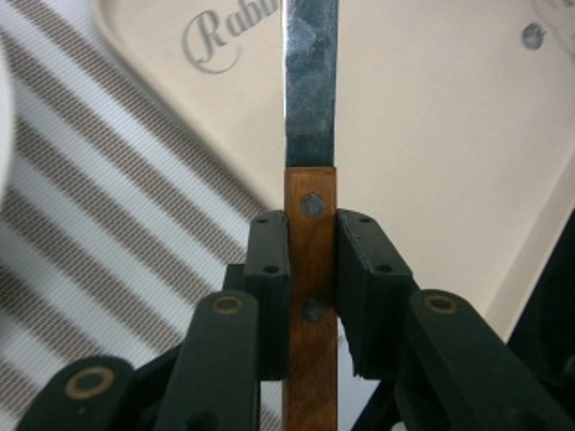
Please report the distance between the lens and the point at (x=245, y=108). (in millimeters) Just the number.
197
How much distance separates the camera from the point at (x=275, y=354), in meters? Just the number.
0.073
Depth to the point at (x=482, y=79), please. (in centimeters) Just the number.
27.0
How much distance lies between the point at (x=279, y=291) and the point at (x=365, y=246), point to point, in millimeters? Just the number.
22
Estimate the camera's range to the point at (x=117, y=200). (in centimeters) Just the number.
16.5
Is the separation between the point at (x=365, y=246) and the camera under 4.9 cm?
No
